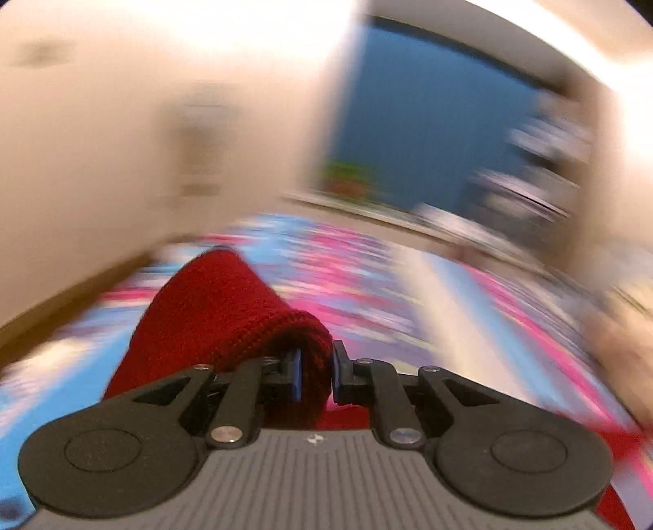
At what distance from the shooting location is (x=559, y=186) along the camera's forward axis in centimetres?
172.1

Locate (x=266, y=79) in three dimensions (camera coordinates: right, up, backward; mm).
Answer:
(-322, 1212, -1608)

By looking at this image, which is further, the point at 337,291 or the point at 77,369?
the point at 337,291

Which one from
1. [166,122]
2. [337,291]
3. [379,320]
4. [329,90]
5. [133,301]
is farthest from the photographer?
[329,90]

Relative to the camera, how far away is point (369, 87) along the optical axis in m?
2.12

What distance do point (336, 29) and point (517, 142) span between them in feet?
5.82

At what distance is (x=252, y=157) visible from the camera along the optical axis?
5.858ft

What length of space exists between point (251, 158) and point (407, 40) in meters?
1.71

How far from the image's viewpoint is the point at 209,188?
6.019ft

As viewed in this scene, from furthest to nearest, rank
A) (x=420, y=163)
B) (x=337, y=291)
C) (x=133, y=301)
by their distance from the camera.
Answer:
(x=420, y=163) → (x=337, y=291) → (x=133, y=301)

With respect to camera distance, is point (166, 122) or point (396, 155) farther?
point (396, 155)

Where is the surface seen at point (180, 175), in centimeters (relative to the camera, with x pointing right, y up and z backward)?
(-87.5, 61.9, -172.6)

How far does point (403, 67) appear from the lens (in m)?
2.02

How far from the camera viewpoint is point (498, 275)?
1.36 m

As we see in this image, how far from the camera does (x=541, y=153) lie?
6.366 ft

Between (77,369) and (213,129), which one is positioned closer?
(77,369)

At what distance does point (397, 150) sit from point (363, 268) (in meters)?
1.73

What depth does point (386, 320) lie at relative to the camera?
0.64 metres

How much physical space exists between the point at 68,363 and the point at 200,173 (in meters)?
1.66

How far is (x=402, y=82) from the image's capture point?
206.1 centimetres

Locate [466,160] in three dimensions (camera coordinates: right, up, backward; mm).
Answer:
(1229, 931, -2181)

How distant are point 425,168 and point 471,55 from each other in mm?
1180

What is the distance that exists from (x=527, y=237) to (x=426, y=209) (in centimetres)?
87.3
